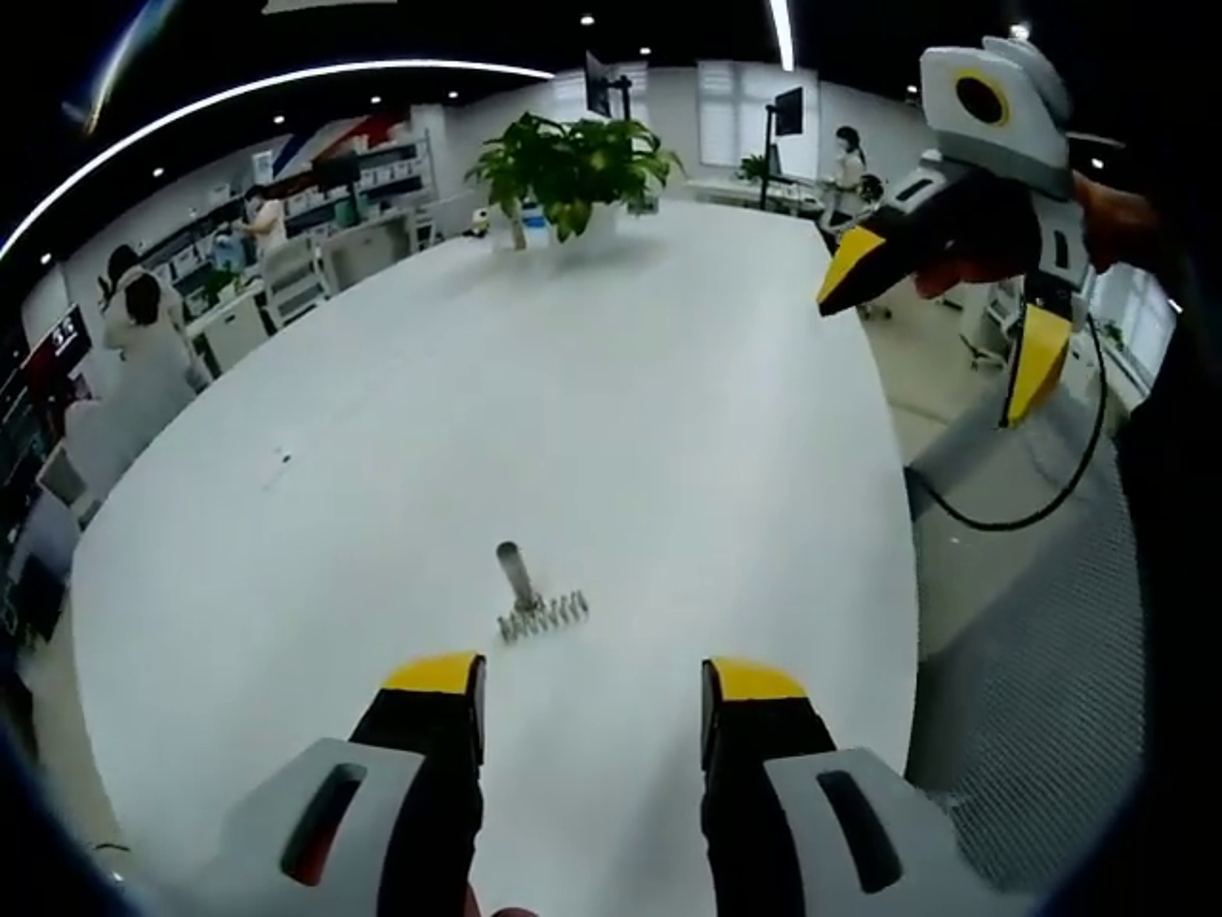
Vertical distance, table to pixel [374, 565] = 0.0 centimeters.
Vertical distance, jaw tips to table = 9.2 centimeters.
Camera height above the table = 21.5 centimeters.
